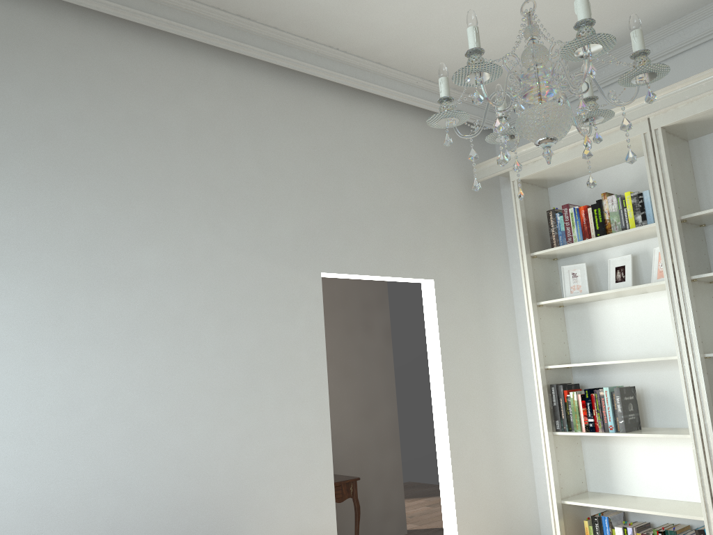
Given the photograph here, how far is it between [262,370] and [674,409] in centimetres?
240

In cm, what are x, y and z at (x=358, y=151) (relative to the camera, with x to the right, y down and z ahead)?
(2, -73, 387)

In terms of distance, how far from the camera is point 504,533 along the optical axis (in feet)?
13.2

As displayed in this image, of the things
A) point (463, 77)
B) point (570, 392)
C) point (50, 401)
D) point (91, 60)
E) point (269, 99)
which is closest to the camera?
point (463, 77)

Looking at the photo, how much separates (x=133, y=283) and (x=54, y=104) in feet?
2.86

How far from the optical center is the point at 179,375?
9.51 ft

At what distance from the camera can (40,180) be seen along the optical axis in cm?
268

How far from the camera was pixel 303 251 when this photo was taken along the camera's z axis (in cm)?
347

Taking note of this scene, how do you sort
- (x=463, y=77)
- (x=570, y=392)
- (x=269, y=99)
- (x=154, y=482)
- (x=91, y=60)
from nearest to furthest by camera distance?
(x=463, y=77)
(x=154, y=482)
(x=91, y=60)
(x=269, y=99)
(x=570, y=392)

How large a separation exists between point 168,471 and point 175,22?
2171mm

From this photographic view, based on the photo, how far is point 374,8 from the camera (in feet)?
10.9

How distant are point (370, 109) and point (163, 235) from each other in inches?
66.3

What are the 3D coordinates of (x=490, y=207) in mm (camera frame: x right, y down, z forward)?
(995, -447, 4583)

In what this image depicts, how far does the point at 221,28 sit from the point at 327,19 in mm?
575

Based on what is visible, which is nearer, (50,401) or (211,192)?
(50,401)

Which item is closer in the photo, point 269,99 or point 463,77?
point 463,77

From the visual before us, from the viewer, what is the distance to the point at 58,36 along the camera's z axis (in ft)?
9.34

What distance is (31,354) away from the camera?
8.31ft

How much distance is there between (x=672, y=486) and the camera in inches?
141

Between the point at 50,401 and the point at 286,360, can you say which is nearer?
the point at 50,401

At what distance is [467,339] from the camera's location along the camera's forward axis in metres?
4.16

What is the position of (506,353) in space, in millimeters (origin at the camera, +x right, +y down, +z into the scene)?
(1065, 610, 4382)

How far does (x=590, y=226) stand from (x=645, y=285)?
58 centimetres
